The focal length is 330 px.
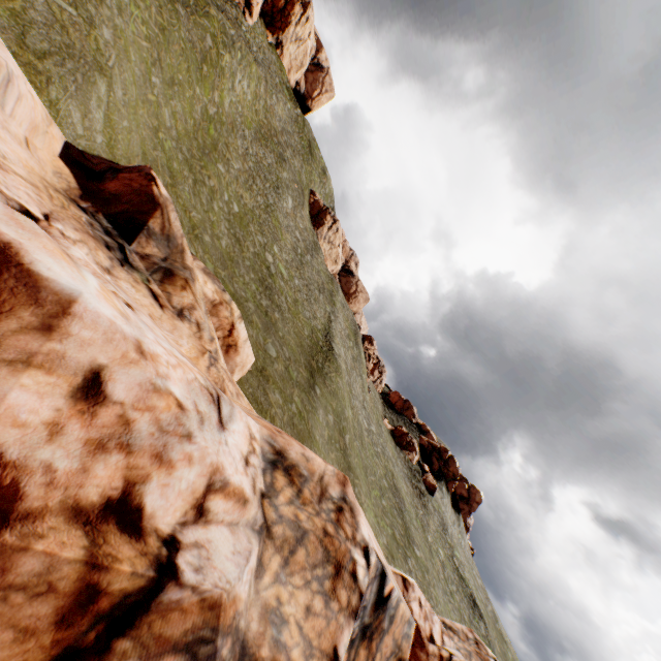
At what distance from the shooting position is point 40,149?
10266 mm

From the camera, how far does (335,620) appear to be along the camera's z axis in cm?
541

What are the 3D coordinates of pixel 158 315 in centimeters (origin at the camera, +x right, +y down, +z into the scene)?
(-519, -45, 998)

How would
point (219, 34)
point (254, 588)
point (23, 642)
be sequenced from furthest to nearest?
1. point (219, 34)
2. point (254, 588)
3. point (23, 642)

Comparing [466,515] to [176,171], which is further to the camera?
[466,515]

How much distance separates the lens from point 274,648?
4461 mm

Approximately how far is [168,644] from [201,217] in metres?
24.3

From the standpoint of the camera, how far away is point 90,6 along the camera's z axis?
14195 millimetres

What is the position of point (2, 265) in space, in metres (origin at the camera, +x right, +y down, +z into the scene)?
(-2.59, -0.51, 2.61)

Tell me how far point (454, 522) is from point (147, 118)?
72.7m

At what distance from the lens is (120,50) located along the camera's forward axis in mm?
15969

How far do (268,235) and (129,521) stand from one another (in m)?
34.7

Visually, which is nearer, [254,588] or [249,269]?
[254,588]

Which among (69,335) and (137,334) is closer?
(69,335)

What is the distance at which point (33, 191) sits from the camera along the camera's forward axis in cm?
821

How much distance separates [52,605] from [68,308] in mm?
2529

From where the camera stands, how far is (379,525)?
2909cm

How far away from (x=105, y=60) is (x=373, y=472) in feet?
124

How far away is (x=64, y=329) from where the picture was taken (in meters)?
2.88

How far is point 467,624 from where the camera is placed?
39250 millimetres

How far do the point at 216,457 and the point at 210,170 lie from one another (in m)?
28.6

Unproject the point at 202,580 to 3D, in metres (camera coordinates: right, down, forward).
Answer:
(-1.40, 2.75, 3.63)

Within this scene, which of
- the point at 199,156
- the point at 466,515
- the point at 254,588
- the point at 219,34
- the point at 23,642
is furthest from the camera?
the point at 466,515
